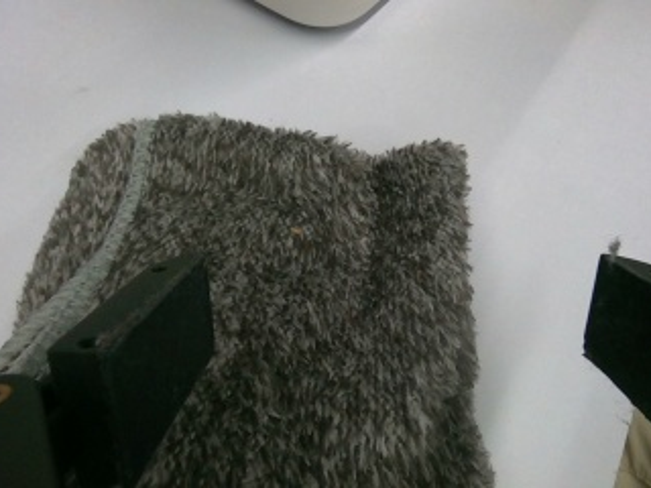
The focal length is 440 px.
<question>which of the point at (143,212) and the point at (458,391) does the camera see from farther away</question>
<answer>the point at (143,212)</answer>
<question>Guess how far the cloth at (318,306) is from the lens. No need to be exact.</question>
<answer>about 13 cm</answer>
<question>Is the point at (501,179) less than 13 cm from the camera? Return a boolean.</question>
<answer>false</answer>
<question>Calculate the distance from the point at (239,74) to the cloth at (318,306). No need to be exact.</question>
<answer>about 13 cm</answer>
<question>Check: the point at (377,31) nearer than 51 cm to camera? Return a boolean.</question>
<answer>true</answer>
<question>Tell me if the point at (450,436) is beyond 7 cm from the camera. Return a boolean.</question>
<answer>true</answer>
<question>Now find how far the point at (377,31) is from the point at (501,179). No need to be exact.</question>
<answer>about 10 cm</answer>
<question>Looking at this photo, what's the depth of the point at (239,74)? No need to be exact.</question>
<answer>about 21 cm</answer>
